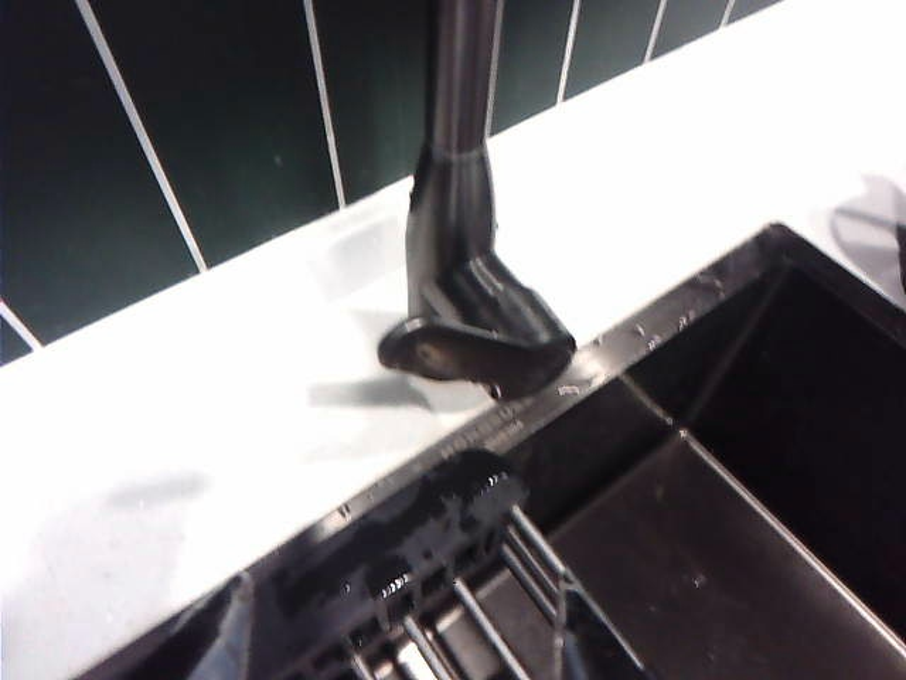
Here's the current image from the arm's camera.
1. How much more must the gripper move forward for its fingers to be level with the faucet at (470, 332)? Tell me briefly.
Something like 13.0 cm.
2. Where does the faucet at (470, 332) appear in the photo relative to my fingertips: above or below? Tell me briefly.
In the photo, the faucet at (470, 332) is above the fingertips.
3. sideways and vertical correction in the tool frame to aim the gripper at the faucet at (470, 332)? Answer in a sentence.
In the gripper frame, pointing the fingers straight at the faucet at (470, 332) calls for a shift of 1.0 cm to the right and 2.5 cm down.
